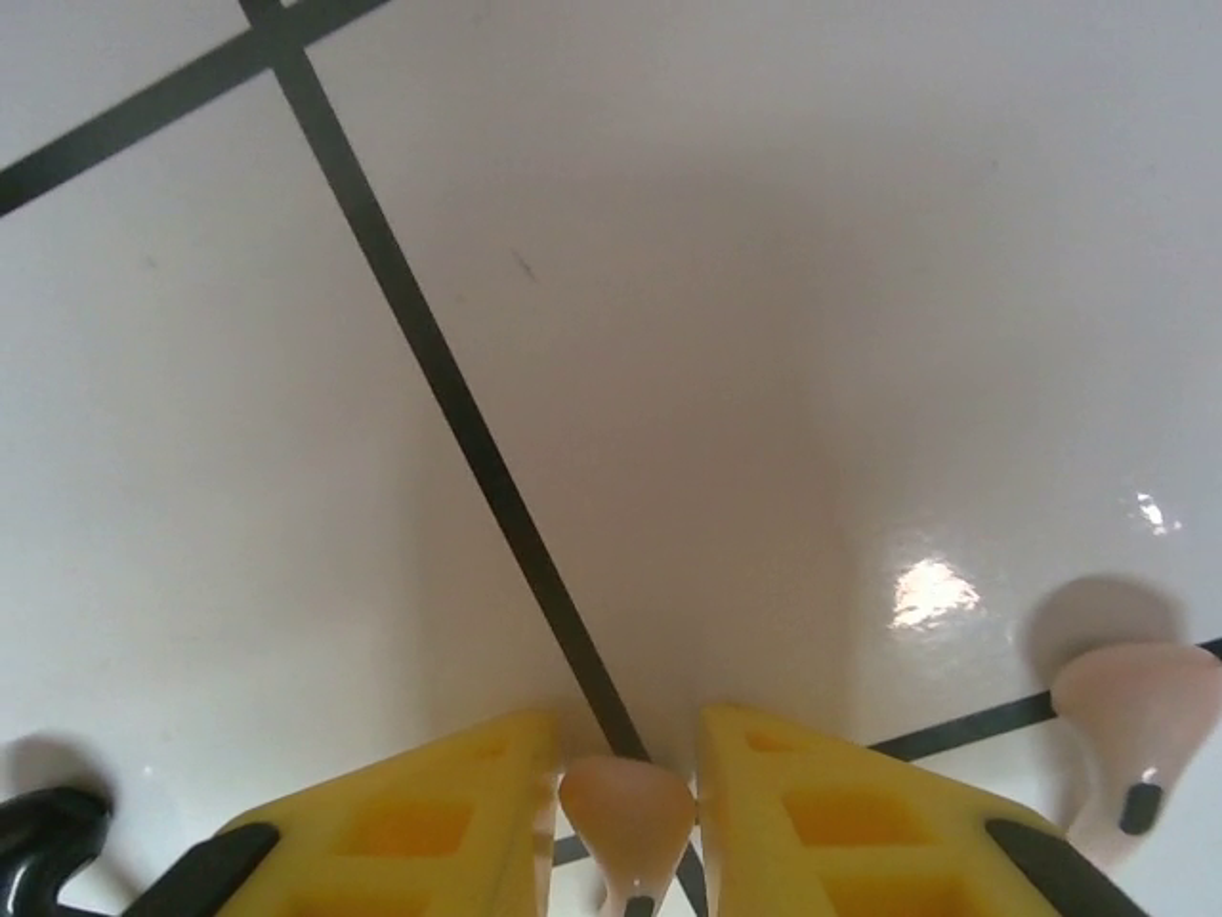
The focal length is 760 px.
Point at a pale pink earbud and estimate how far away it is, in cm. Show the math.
Pixel: (1138, 702)
Edge pixels: (1134, 645), (1146, 834)
Size in the image = sqrt((1146 - 1134)^2 + (834 - 645)^2) = 189 px
Physical size: about 1.9 cm
Depth = focal length * physical size / size in the image = 760 * 1.9 / 189 = 7.6 cm
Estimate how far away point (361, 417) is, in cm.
8.5
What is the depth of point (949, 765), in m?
0.09
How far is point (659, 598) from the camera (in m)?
0.09
